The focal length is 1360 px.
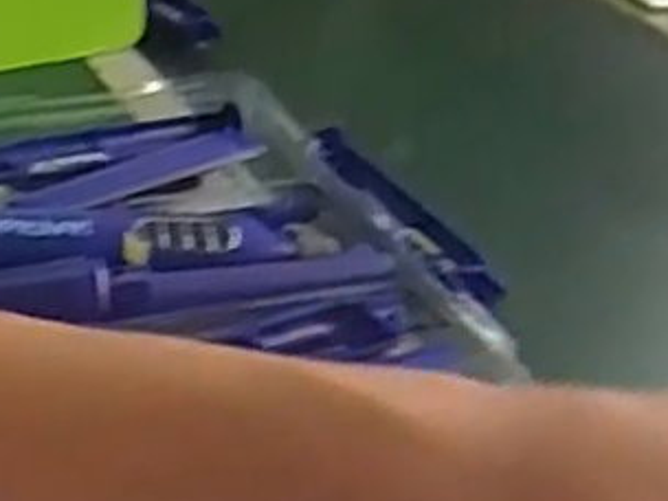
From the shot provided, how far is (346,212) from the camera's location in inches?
31.23

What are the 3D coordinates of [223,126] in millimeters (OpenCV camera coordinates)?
(-72, -81, 889)

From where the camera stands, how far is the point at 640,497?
294 millimetres

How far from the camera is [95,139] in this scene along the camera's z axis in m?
0.843

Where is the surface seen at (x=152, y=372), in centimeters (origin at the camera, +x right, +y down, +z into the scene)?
(-4.2, 2.8, 31.1)

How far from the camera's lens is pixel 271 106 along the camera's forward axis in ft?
3.016

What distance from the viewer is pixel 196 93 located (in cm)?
90.1

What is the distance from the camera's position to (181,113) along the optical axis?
2.905ft

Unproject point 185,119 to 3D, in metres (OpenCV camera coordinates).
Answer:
(-0.096, -0.085, 0.883)

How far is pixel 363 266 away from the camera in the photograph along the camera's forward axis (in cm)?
72.8

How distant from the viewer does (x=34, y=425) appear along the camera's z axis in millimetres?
313

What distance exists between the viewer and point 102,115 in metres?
0.877
